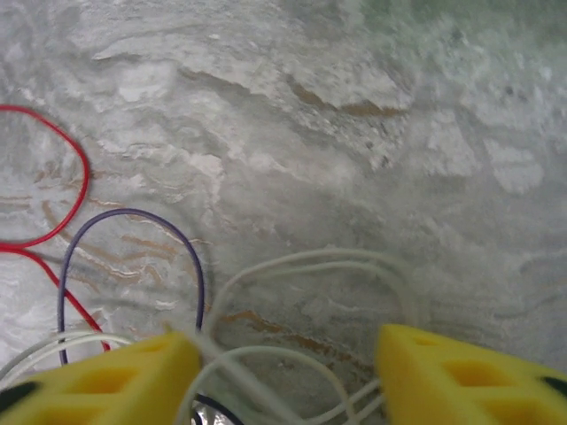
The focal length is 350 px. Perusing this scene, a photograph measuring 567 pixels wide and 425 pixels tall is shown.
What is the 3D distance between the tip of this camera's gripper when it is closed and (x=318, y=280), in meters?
0.02

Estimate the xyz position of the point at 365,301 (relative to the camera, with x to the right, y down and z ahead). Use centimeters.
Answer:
(2.3, 2.5, 9.9)

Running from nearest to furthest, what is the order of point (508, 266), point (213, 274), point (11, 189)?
point (508, 266) → point (213, 274) → point (11, 189)

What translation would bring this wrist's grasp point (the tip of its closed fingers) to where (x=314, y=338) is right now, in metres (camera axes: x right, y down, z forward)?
(0.008, 0.001, 0.008)

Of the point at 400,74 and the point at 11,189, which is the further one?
the point at 11,189

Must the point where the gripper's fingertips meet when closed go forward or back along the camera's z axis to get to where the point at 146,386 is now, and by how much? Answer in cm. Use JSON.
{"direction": "back", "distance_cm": 2.7}

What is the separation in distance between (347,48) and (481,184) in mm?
58

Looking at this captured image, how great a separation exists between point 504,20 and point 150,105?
11.7 centimetres

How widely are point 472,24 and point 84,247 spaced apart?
14.7cm

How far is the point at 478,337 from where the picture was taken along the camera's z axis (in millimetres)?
91

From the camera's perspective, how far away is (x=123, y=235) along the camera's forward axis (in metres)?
0.12

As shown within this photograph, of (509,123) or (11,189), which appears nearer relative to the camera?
(509,123)

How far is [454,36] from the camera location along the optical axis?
0.10 metres

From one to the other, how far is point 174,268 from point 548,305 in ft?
0.35

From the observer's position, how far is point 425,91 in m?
0.10

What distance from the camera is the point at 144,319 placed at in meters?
0.12

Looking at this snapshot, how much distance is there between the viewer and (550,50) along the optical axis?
0.10 metres

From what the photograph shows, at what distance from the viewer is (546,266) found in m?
0.09

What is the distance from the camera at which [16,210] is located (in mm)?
135

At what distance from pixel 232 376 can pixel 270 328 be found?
1.9 centimetres

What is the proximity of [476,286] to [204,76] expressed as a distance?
0.356 feet

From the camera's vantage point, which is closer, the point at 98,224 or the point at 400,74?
the point at 400,74

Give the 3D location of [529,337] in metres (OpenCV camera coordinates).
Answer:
(0.063, 0.032, 0.088)

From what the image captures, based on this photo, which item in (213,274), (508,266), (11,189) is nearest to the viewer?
(508,266)

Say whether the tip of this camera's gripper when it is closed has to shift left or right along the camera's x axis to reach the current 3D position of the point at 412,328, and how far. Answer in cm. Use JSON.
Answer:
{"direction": "right", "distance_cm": 3.1}

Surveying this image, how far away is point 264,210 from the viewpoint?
0.11 metres

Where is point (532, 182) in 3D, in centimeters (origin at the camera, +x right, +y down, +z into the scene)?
(6.6, -0.8, 9.2)
